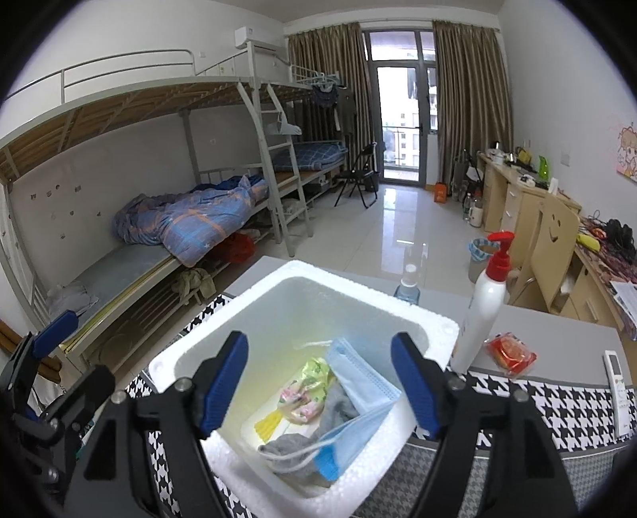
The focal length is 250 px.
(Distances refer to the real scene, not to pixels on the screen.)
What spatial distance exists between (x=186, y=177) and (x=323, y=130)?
7.465 feet

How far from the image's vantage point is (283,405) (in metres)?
0.224

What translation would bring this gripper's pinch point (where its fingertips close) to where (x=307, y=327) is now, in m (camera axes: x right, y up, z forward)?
(-0.014, -0.023, 0.126)

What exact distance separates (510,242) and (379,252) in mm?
1812

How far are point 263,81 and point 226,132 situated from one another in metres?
1.144

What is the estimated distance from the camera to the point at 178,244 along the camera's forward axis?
1192 mm

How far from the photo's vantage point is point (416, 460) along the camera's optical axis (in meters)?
0.197

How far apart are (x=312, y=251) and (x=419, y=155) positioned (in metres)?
2.488

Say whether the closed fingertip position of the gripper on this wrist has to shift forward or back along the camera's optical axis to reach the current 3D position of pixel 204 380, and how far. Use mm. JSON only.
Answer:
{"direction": "back", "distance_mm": 54}

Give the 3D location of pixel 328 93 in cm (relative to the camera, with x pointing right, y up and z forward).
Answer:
(9.8, 204.0, 225.0)

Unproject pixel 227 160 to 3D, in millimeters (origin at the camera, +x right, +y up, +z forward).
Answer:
(-1105, 1333, 2582)

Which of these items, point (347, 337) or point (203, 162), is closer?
point (347, 337)

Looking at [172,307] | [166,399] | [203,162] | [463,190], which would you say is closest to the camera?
[166,399]

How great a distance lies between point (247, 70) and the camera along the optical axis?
91.03 inches

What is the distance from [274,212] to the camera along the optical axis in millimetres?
2077

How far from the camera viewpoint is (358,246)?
82.07 inches

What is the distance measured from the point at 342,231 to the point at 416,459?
7.293ft

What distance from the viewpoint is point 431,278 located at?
5.342 feet

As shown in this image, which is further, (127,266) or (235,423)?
(127,266)

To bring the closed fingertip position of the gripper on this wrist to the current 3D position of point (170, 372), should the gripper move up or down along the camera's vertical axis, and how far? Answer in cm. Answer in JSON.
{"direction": "down", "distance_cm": 3.8}

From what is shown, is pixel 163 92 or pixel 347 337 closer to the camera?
pixel 347 337

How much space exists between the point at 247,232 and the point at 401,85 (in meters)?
3.090

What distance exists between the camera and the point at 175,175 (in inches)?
78.57

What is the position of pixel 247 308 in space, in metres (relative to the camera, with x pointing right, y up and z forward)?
(-0.062, -0.031, 0.201)

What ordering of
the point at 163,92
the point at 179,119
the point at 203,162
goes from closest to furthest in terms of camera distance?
the point at 163,92 < the point at 179,119 < the point at 203,162

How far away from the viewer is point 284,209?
2212mm

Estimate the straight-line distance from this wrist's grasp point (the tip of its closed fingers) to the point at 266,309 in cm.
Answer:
10.2
